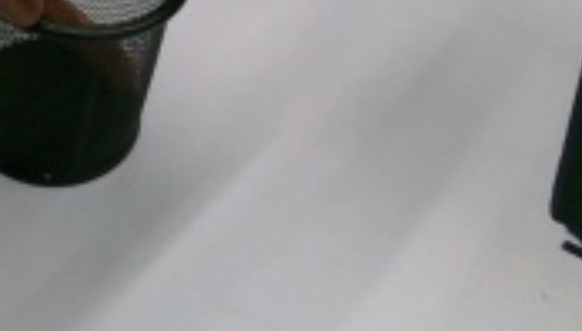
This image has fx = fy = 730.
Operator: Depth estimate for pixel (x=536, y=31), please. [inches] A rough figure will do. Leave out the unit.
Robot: 19
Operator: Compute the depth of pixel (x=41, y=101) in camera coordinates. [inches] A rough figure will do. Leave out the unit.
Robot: 10
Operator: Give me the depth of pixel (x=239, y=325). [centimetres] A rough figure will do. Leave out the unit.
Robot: 30
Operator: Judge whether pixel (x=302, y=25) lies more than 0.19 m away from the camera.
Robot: yes
